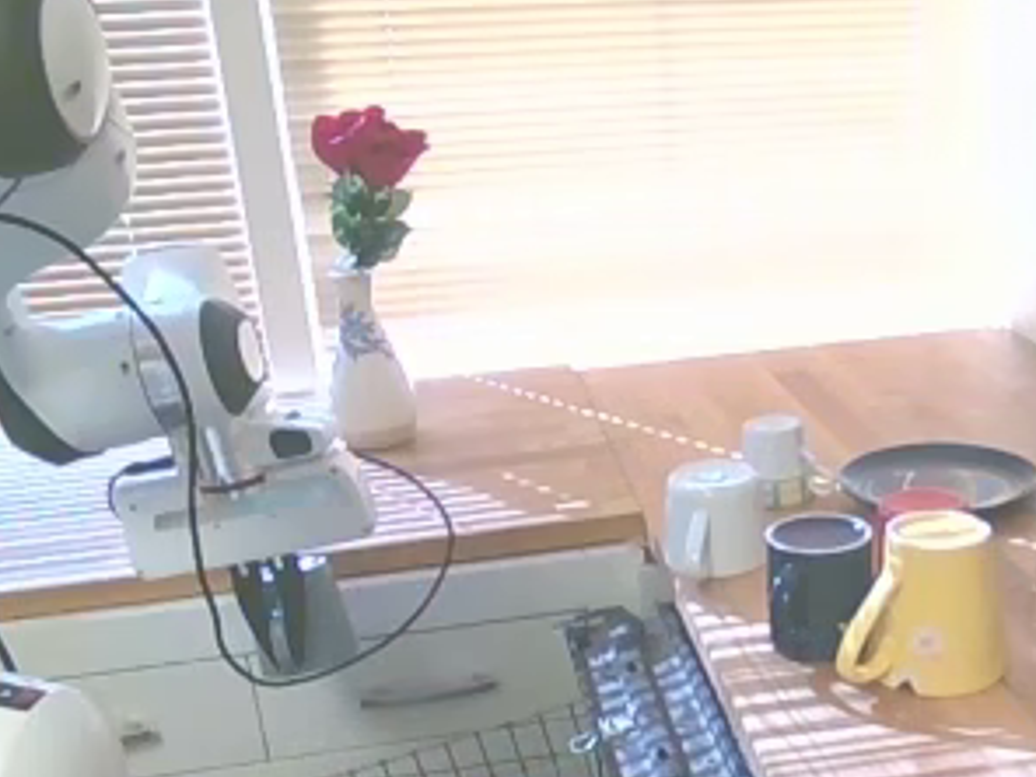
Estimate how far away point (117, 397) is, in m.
0.96
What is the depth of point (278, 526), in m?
1.12
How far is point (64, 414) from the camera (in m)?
0.96
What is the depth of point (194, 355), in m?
0.96
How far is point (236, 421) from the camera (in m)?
1.07
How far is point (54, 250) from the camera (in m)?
0.80
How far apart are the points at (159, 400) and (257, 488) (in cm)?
15.6
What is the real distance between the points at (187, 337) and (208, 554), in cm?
22.7
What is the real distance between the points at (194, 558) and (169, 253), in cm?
24.8
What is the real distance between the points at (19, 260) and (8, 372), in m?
0.14
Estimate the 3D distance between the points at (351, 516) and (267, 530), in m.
0.07
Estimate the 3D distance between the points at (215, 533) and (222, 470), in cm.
6.7
